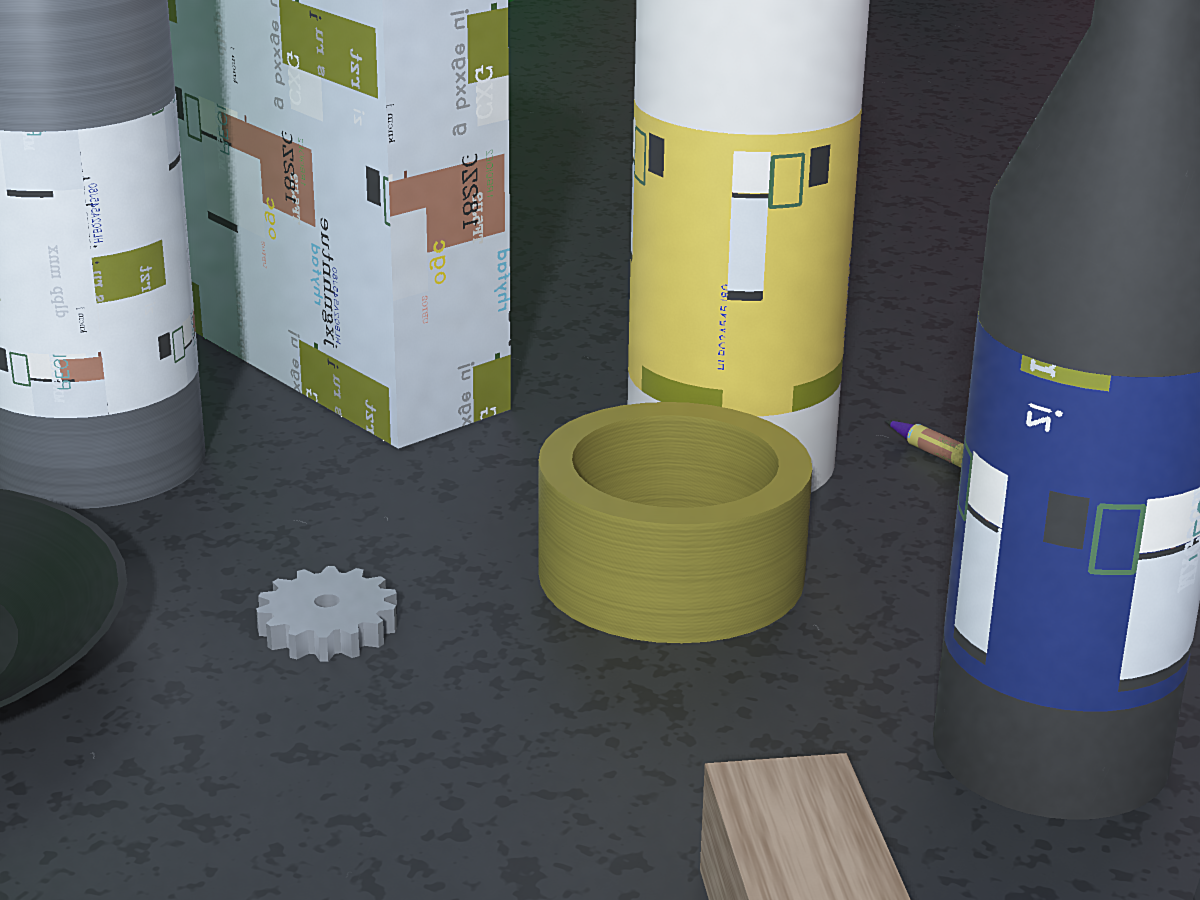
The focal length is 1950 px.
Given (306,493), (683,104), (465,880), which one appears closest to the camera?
(465,880)

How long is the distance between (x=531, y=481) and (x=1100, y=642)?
0.292 metres

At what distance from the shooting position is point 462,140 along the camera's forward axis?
2.609 feet

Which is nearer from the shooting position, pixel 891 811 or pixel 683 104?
pixel 891 811

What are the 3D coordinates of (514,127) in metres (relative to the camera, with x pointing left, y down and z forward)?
(0.055, -0.206, 1.250)

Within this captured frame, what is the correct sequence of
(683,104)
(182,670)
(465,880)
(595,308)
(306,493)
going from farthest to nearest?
(595,308) > (306,493) > (683,104) > (182,670) > (465,880)

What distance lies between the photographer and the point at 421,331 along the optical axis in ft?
2.676

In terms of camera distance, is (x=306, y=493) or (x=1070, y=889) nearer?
(x=1070, y=889)

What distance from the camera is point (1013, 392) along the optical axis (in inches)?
21.98

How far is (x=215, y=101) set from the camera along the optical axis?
862 millimetres

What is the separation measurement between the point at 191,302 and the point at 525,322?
0.699 feet

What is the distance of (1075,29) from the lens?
4.919 ft

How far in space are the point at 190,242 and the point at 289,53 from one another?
145 mm

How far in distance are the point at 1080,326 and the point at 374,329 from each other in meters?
0.360

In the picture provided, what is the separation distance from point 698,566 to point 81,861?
0.229 m

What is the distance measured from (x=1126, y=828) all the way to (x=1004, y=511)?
4.38 inches

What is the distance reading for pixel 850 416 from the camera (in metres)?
0.867

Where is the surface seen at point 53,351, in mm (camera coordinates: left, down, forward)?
(209, -38, 748)

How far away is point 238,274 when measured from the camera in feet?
2.924

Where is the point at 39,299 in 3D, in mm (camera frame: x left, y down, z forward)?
(212, -57, 739)

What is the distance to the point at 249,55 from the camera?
2.722 feet

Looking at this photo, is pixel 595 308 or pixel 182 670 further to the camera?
pixel 595 308

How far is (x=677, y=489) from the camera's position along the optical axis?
766mm
